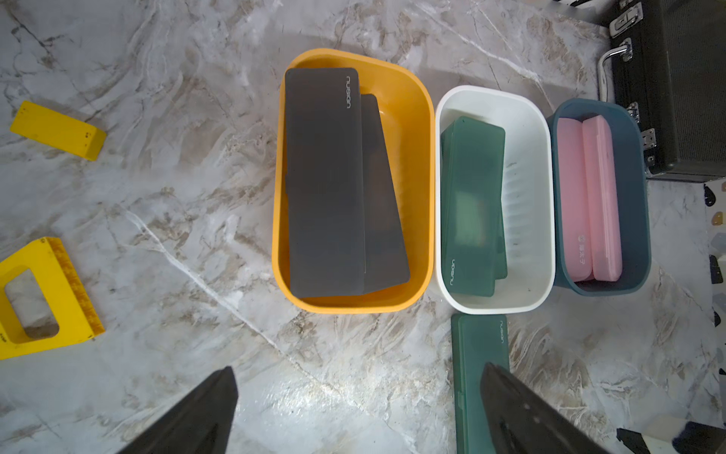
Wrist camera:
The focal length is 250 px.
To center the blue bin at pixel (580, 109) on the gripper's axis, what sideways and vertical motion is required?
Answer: Right by 29.9 centimetres and up by 7.6 centimetres
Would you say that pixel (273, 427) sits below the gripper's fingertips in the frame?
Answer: Yes
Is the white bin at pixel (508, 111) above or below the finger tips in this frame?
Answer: Above
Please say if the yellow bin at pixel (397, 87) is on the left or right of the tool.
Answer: Right
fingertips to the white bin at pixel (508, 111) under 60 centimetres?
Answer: Yes
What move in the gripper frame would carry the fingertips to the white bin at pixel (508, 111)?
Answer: Right by 18.8 centimetres, up by 7.5 centimetres and forward by 29.0 centimetres
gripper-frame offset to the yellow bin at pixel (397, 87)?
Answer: Right by 4.4 centimetres, up by 9.9 centimetres and forward by 26.6 centimetres
